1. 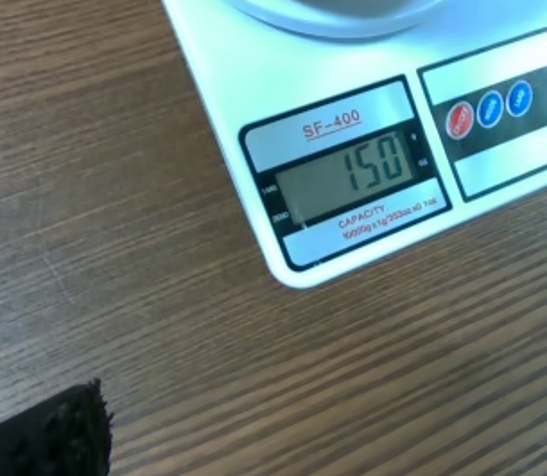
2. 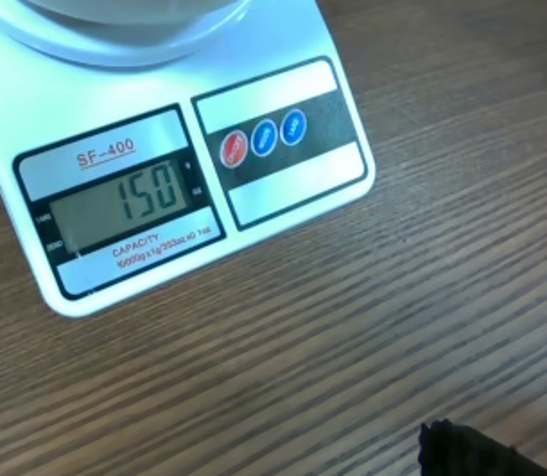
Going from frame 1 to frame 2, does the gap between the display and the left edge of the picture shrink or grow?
Shrink
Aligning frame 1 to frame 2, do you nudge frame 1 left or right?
Left
